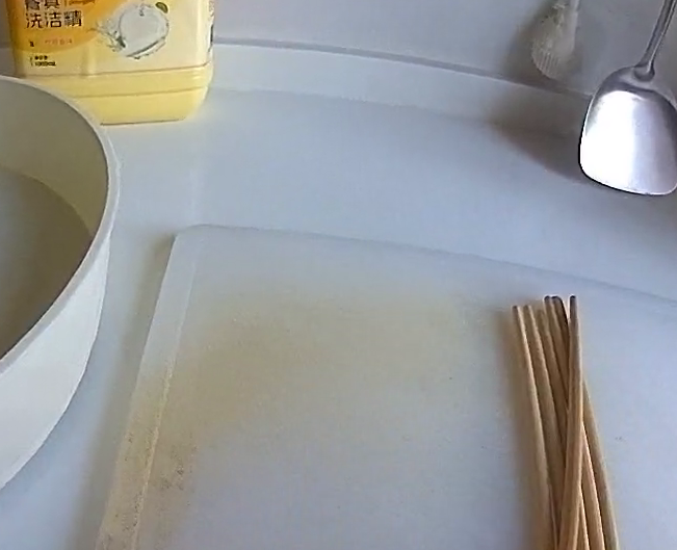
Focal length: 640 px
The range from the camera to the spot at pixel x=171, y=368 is 25.8cm.
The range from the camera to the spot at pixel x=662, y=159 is 45.5cm.
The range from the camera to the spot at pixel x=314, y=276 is 31.6cm.
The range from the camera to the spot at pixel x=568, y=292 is 34.4cm.
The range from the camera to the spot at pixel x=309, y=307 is 29.8cm.
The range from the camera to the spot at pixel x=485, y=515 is 22.9cm.
